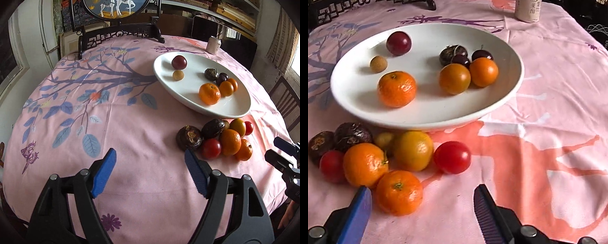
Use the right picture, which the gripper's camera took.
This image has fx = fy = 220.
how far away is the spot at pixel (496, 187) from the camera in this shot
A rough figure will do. 186 millimeters.
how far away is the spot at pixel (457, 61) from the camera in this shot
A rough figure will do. 271 millimeters.
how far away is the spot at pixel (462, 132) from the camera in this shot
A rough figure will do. 232 millimeters.
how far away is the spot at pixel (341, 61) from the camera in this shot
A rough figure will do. 274 millimeters.
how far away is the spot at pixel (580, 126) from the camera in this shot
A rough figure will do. 235 millimeters.
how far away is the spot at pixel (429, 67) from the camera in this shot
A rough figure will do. 308 millimeters.
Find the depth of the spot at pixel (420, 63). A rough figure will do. 315 millimeters.
